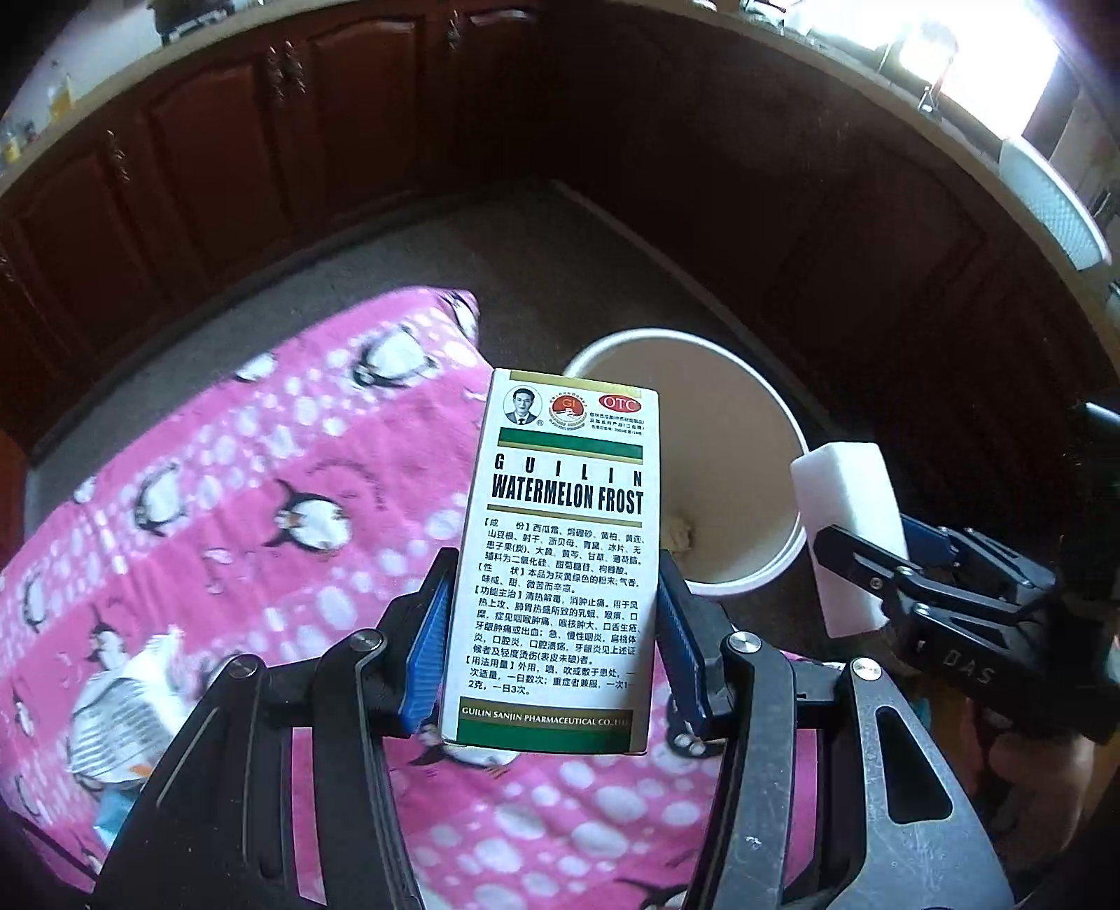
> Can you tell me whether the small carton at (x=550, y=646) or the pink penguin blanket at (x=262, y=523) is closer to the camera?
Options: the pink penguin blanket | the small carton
the small carton
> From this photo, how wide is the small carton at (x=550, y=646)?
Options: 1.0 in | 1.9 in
1.9 in
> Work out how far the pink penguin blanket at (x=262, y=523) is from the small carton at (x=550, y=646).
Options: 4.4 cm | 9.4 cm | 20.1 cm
20.1 cm
